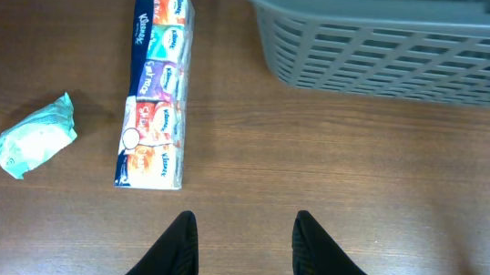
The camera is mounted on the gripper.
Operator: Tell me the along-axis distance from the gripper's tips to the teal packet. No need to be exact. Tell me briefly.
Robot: About 264 millimeters along the axis.
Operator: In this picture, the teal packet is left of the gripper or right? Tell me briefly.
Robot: From what I can see, left.
